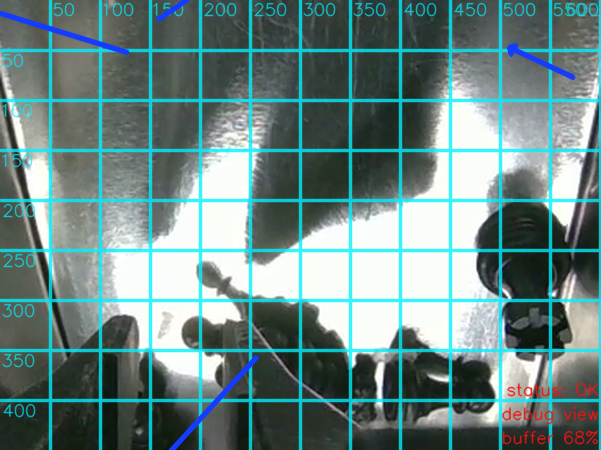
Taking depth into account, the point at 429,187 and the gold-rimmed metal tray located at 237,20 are 5.0 cm apart.
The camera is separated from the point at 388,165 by 14.4 cm.
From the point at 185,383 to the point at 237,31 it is 9.3 cm.
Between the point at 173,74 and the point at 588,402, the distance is 10.4 cm.
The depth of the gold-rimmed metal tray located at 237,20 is 13.1 cm.
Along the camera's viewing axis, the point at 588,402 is 14.6 cm out.
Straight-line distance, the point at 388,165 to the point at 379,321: 3.9 cm.
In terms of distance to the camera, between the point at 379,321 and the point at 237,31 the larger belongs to the point at 379,321.
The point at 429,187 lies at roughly 14.6 cm from the camera.
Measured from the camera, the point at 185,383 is 18.2 cm away.
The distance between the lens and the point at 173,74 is 13.7 cm.
